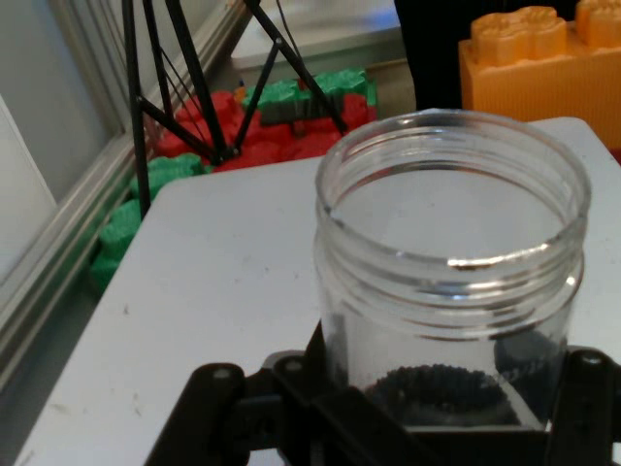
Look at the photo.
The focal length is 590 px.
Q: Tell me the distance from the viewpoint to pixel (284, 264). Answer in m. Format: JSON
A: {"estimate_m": 0.642}
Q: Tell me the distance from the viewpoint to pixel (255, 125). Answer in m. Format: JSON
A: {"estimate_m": 1.096}
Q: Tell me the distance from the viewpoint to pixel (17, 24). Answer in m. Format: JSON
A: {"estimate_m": 0.894}
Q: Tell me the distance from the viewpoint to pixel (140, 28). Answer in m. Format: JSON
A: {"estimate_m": 1.248}
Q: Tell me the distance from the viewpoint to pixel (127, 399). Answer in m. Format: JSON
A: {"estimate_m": 0.523}
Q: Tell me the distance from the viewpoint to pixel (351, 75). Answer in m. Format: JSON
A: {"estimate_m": 1.207}
